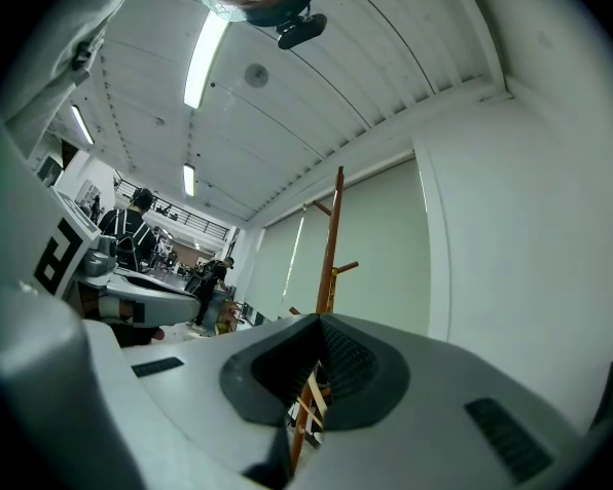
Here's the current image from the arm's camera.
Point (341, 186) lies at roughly 0.55 metres from the camera.
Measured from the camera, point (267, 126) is 1.59 metres away.
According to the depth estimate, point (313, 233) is 2.05 metres from the camera.
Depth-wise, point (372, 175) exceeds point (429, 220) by 0.76 metres.
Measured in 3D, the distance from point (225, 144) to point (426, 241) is 2.74 metres.
